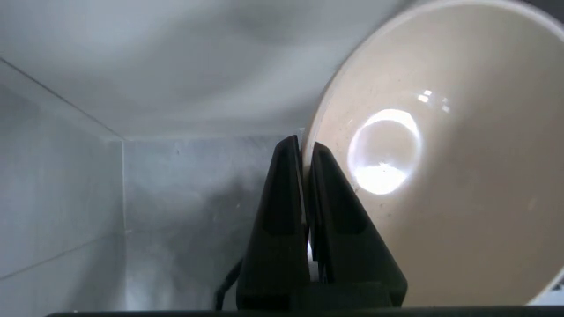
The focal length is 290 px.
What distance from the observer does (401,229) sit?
0.564 ft

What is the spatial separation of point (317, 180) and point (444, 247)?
0.384ft

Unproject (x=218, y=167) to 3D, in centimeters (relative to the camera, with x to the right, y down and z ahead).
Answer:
(-16.8, 1.8, 76.5)

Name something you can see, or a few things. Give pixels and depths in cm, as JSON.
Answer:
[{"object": "bowl", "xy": [441, 151], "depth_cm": 17.2}]

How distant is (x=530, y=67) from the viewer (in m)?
0.128

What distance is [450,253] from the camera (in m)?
0.160

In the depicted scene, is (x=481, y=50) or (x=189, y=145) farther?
(x=189, y=145)

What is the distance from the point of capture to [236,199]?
2.554ft

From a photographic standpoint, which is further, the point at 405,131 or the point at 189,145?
the point at 189,145

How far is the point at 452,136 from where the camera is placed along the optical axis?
168mm

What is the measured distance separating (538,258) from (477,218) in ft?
0.103

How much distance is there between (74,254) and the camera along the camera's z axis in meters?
0.447

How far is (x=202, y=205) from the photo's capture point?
0.755 meters

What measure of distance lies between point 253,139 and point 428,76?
2.166ft

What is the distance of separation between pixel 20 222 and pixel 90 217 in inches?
7.81

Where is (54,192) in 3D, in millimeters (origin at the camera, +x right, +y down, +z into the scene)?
(-315, 44, 392)

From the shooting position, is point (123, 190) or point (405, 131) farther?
point (123, 190)

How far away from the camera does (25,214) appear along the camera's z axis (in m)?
0.330
